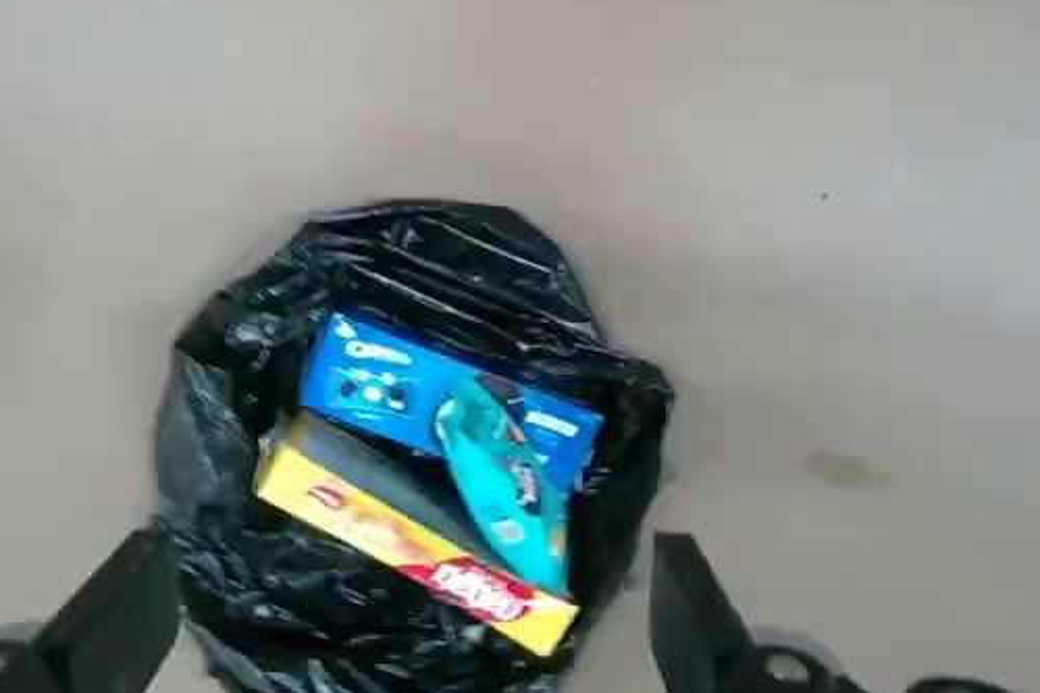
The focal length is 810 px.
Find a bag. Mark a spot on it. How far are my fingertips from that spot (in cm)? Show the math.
Where the fingertips would meet: at (418, 546), depth ≈ 15.6 cm
Bag: at (240, 398), depth ≈ 49.3 cm
Forward = object depth - fingertip depth = 49.3 - 15.6 = 33.7 cm
Right of the fingertips ≈ -12.6 cm
Down from the fingertips ≈ 1.9 cm
Straight-line distance = sqrt(forward^2 + right^2 + down^2) = sqrt(33.7^2 + (-12.6)^2 + 1.9^2) = 36.0 cm
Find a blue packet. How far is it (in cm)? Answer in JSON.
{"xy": [385, 381], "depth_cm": 49.0}
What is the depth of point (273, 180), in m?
0.521
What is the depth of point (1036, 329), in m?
0.561
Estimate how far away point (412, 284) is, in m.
0.497
